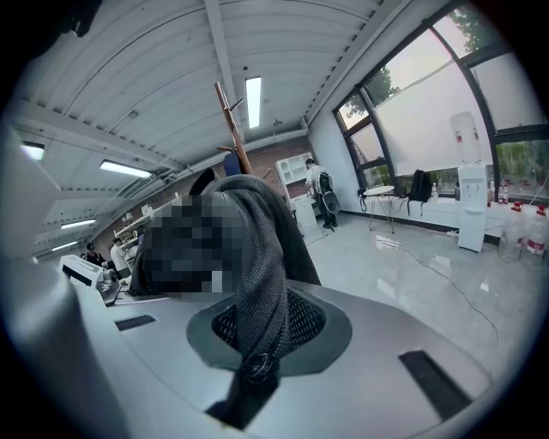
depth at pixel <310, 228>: 3.08 meters.
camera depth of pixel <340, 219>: 2.95 meters.
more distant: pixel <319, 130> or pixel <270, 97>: Pixel <319, 130>.
